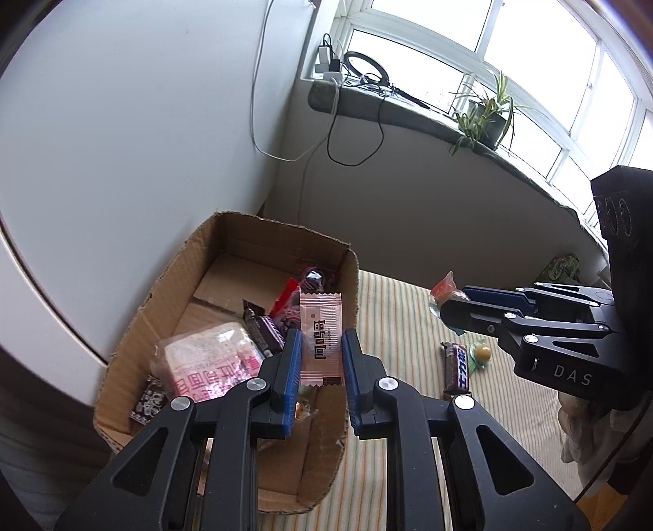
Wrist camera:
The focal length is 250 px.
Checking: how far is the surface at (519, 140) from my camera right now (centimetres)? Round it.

102 centimetres

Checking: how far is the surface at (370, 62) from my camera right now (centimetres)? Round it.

80 centimetres

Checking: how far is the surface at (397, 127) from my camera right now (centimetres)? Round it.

51 centimetres

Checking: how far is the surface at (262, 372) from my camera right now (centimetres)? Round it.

8 centimetres

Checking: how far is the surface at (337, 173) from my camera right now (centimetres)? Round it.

61 centimetres

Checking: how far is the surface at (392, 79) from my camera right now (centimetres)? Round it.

96 centimetres

